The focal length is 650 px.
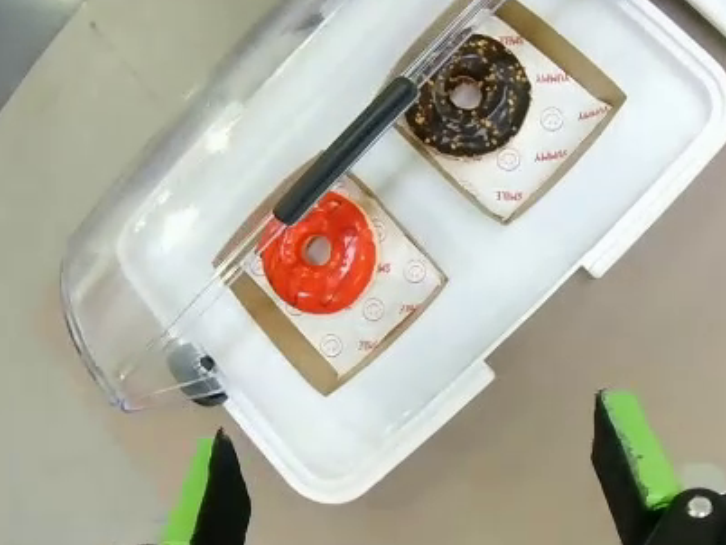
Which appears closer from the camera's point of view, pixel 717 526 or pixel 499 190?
pixel 717 526

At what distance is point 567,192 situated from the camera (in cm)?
46.6

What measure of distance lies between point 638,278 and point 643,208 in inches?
2.21

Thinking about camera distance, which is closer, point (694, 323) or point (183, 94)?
point (694, 323)

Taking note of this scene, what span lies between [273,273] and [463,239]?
0.14 metres

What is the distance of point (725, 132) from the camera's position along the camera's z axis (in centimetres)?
44.1

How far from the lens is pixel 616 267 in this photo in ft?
1.56

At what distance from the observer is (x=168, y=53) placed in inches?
56.27

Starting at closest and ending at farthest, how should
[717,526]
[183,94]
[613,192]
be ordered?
[717,526]
[613,192]
[183,94]

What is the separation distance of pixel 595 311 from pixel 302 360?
22.3cm

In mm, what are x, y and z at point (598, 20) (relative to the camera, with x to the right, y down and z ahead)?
(186, -194, 463)

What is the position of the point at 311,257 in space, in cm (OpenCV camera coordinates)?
(-3.7, -1.1, 47.5)

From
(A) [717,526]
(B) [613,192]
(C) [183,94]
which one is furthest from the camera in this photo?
(C) [183,94]

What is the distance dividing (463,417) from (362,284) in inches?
5.03

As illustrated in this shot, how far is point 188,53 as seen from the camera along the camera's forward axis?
1.42 metres

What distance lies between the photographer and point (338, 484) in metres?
0.47

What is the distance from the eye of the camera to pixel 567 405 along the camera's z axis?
0.48 meters

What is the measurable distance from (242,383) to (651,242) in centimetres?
33.0

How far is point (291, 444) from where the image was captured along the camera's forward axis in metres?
0.48

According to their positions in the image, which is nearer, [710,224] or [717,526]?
[717,526]

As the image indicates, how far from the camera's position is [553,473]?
47.5 cm

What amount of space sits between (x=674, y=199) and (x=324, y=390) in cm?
30.7

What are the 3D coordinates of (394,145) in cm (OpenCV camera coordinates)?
(2.4, -9.5, 48.3)
